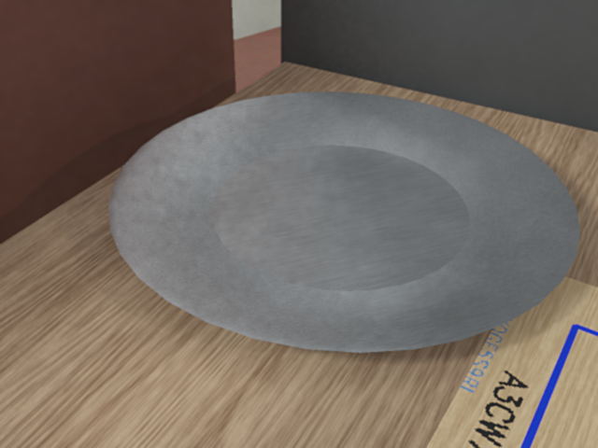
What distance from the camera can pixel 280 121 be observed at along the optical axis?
0.452 metres

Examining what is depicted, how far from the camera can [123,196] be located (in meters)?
0.362

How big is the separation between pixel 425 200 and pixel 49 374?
0.737 ft

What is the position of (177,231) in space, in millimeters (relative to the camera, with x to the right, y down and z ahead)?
(-64, 4, 348)

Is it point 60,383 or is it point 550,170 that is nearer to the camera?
point 60,383

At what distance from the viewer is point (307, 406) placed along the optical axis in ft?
0.882

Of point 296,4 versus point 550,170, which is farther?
point 296,4

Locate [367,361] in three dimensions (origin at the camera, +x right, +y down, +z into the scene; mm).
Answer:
(30, 61, 289)

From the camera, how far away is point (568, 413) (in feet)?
0.878

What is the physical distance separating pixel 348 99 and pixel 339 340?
0.240m

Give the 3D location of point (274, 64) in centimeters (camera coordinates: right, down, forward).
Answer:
(-9.5, -60.9, 251.4)

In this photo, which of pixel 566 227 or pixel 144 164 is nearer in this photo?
pixel 566 227

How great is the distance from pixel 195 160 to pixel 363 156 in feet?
0.355

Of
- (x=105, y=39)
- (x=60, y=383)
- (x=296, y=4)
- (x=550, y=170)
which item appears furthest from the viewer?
(x=296, y=4)

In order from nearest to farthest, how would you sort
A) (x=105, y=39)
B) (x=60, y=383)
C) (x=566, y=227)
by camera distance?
(x=60, y=383) → (x=566, y=227) → (x=105, y=39)

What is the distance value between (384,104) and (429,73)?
8.3cm

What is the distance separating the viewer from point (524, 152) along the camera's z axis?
0.408m

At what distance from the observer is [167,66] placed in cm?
53.1

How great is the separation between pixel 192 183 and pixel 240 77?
6.869 ft

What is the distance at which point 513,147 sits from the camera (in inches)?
16.33

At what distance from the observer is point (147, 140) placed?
53.5 centimetres

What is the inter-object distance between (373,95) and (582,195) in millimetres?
158

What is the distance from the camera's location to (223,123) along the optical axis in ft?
1.449
